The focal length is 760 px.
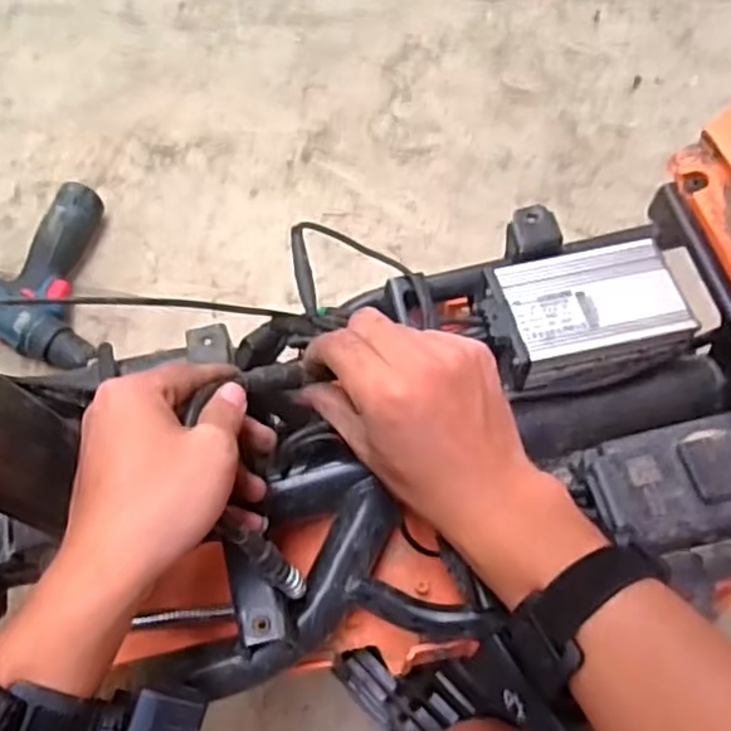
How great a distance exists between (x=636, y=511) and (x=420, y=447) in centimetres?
12.9

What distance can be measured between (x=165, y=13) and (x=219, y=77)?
13.6 cm

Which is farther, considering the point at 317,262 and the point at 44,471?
the point at 317,262

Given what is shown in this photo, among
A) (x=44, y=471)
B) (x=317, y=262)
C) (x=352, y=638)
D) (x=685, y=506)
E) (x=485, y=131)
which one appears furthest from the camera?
(x=485, y=131)

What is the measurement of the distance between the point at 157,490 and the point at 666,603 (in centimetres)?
20.8

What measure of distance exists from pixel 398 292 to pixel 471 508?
159mm

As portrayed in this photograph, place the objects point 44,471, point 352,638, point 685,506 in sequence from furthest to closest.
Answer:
point 352,638
point 685,506
point 44,471

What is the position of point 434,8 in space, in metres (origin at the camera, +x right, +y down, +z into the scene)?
(0.085, -0.459, 1.049)

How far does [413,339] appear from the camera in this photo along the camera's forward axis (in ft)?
1.249

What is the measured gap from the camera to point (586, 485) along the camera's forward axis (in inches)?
16.61

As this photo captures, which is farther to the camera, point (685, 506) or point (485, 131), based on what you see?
point (485, 131)

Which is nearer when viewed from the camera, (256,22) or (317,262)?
(317,262)

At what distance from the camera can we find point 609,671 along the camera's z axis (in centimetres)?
29.8

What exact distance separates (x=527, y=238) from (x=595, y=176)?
0.506 meters

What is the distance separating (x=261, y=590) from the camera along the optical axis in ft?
1.250

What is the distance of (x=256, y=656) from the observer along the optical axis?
39.9 centimetres

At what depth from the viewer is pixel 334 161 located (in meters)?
0.931

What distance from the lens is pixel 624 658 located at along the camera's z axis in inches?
11.62

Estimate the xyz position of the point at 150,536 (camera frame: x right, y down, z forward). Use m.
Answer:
(-0.088, 0.070, 0.299)

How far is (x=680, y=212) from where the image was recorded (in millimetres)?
478

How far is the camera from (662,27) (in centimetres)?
104.1

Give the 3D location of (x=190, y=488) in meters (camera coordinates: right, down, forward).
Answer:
(-0.074, 0.052, 0.314)

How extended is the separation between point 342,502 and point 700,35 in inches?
34.52
